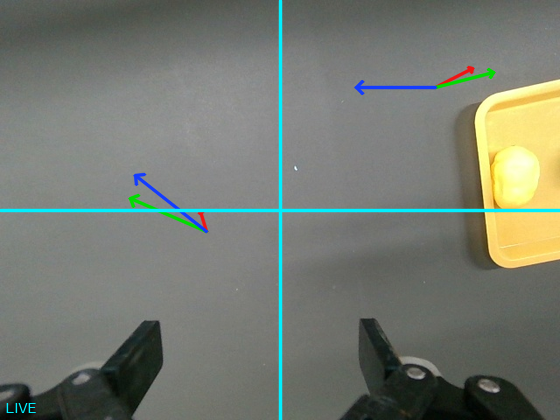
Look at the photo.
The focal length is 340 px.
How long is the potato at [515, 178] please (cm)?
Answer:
approx. 8.9 centimeters
